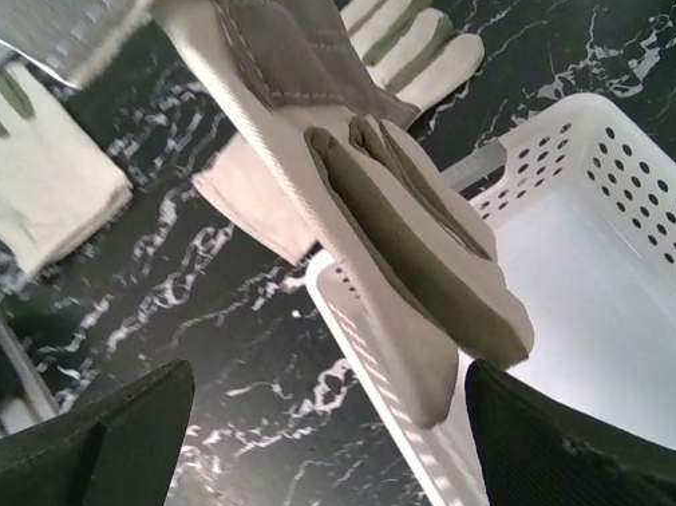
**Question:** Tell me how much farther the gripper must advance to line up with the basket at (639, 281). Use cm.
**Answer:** 15.4 cm

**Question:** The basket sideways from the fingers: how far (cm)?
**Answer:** right by 20.3 cm

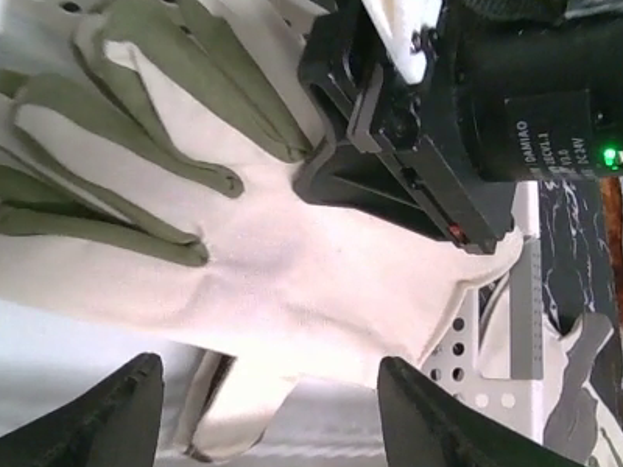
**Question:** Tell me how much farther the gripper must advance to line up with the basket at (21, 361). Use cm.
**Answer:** 5.1 cm

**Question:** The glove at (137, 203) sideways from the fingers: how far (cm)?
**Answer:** left by 5.2 cm

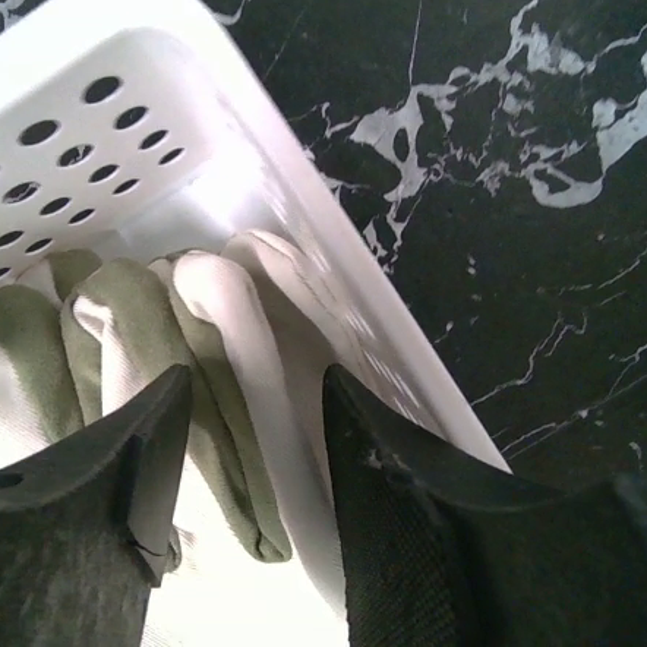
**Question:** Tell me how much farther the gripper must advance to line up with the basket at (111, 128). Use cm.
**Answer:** 2.2 cm

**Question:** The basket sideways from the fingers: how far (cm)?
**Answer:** left by 3.0 cm

